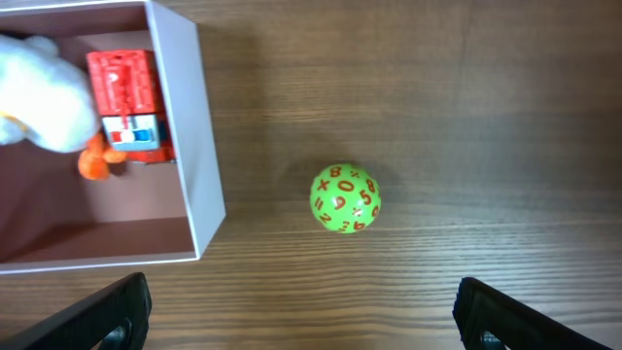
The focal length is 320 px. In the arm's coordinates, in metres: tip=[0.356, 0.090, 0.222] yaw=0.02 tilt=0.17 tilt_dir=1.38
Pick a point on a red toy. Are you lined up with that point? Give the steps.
Red toy: at (121, 68)
Spot straight below the gripper: (301, 148)
Gap right in the image: about -0.133 m
Gap up in the image: about 0.074 m
Image right, in the arm's axes = (cos(yaw), sin(yaw)) = (cos(0.02), sin(0.02)) = (1.000, 0.020)
Image up, in the arm's axes = (-sin(yaw), cos(yaw)) = (-0.020, 1.000)
Move = gap right * image right + gap up * image up = -0.133 * (1.000, 0.020) + 0.074 * (-0.020, 1.000) = (-0.134, 0.071) m
Target = tip + move = (0.356, 0.090) + (-0.134, 0.071) = (0.222, 0.161) m
Length of the move = sqrt((-0.134)^2 + 0.071^2) = 0.152 m
Lined up (within 0.02 m)? 0.152 >= 0.02, so no
